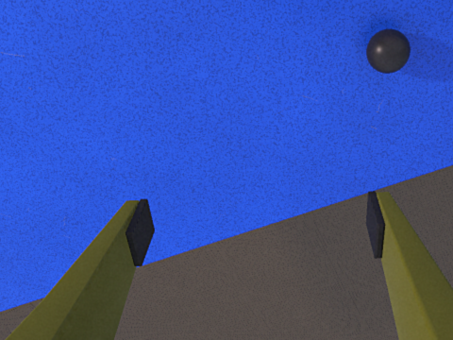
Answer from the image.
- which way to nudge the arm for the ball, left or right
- right
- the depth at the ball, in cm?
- 26.6 centimeters
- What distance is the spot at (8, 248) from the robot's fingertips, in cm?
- 33.8 centimeters
